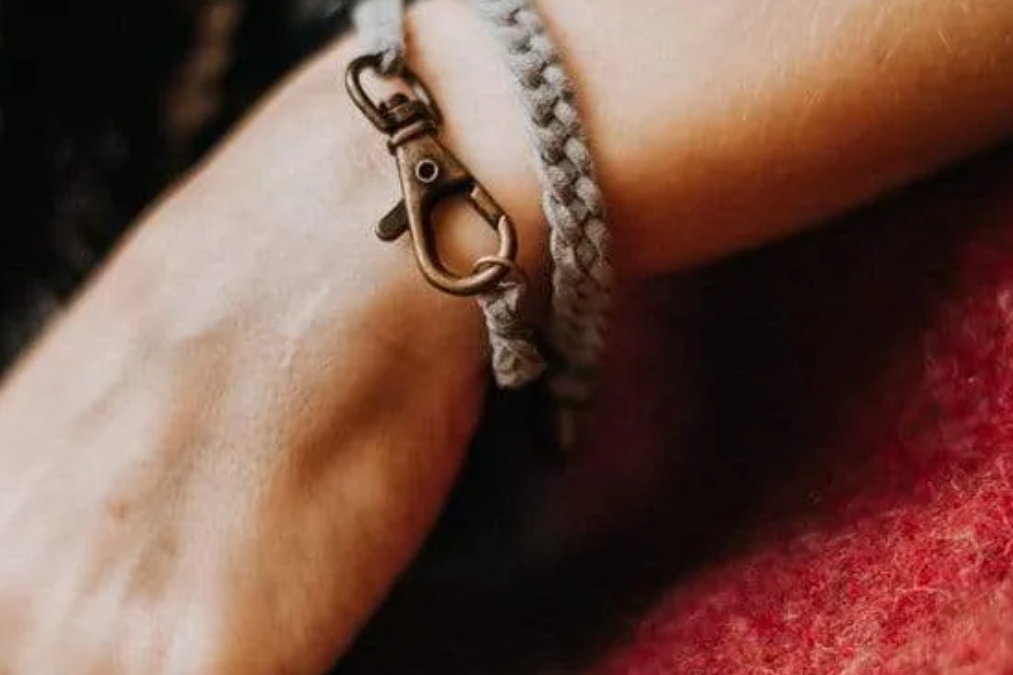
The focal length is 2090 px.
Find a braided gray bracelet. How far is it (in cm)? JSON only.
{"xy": [554, 172], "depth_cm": 26.5}
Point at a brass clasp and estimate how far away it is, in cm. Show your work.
Location: (430, 181)
Opposite edges: (366, 56), (488, 294)
Span in pixels = √((488 - 366)² + (294 - 56)²) = 267 px
True span ≈ 3.4 cm
Distance = focal length · true span / span in pixels = 2090 · 3.4 / 267 = 26.6 cm
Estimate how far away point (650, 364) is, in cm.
30.3
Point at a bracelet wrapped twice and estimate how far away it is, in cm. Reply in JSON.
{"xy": [452, 177], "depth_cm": 26.8}
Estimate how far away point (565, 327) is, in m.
0.278
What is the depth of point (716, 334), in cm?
30.0
